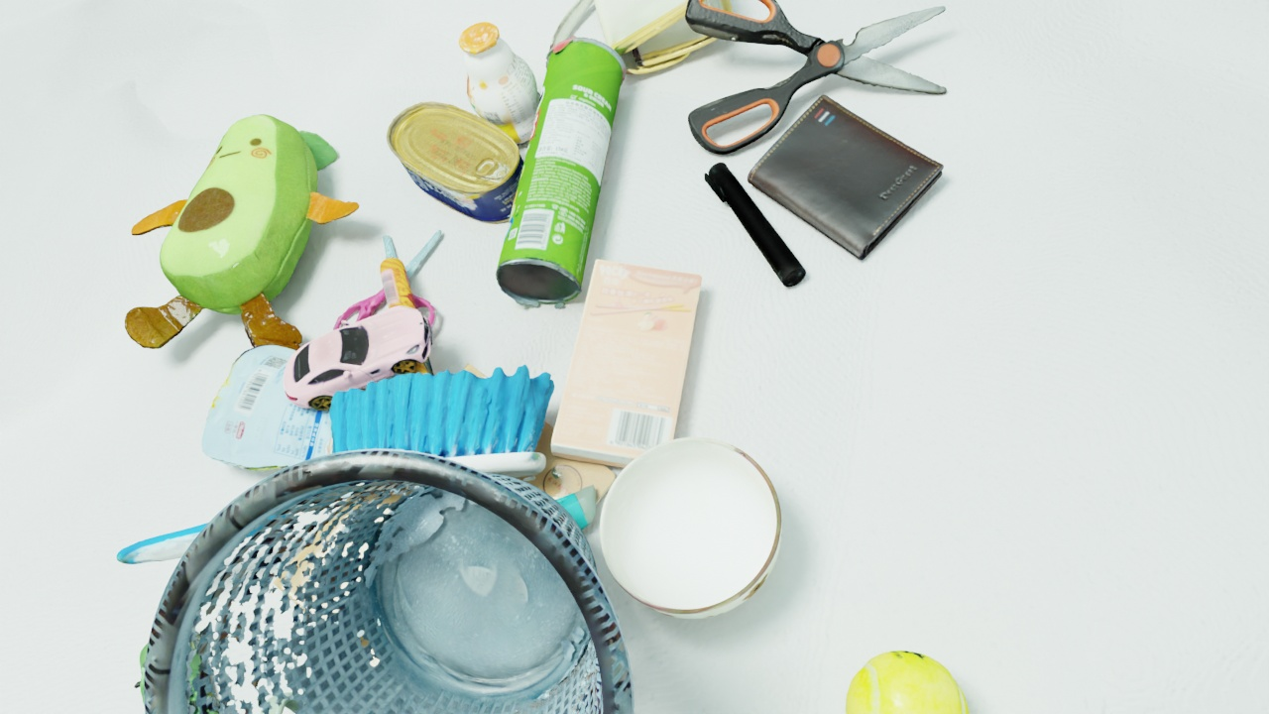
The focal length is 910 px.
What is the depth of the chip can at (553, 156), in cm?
75.7
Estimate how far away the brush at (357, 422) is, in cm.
63.5
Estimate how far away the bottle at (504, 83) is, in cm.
80.0
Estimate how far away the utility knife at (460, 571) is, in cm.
61.8
